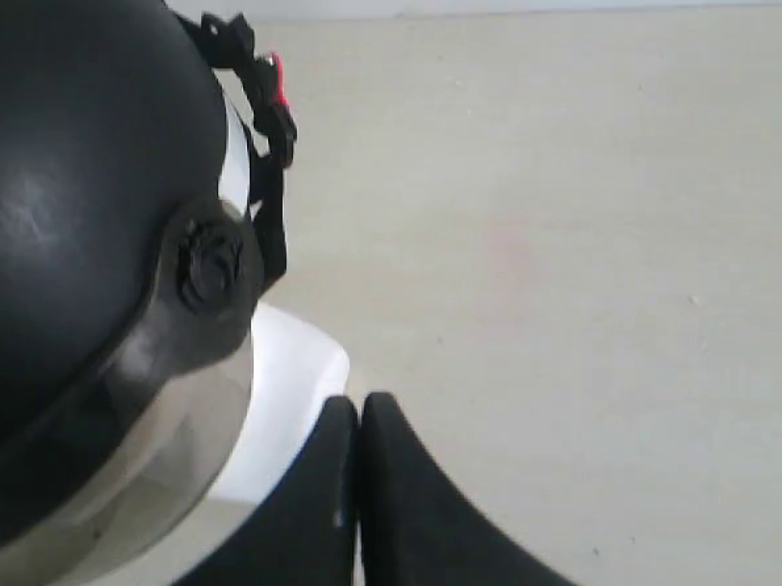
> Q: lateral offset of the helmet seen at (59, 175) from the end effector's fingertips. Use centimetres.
It's 8.1 cm to the left.
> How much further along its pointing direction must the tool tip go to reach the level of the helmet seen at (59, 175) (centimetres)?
7.6 cm in the pointing direction.
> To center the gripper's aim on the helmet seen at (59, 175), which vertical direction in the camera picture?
Head up to aim at the helmet seen at (59, 175).
